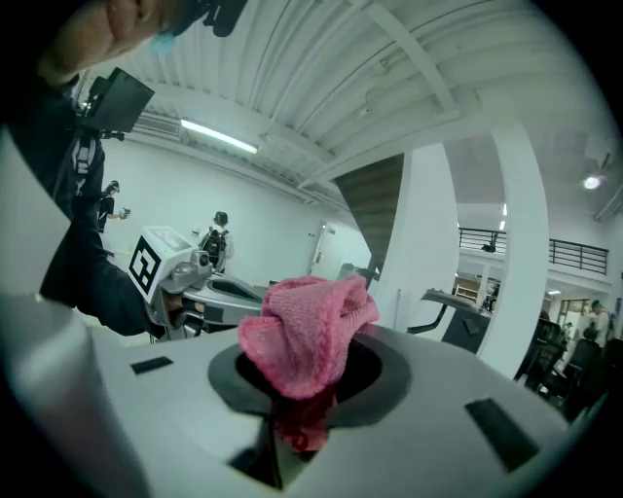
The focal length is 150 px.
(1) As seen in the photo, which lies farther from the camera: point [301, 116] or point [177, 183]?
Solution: Point [177, 183]
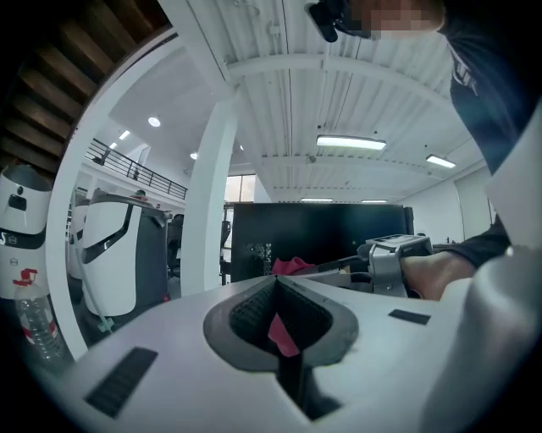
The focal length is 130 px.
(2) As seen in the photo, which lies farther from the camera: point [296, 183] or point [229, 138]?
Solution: Point [296, 183]
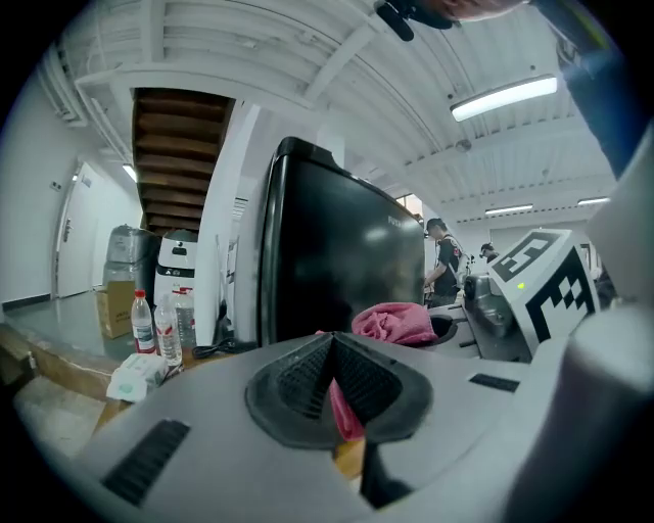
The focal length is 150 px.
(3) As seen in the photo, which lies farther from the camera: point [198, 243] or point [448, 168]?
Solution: Point [448, 168]
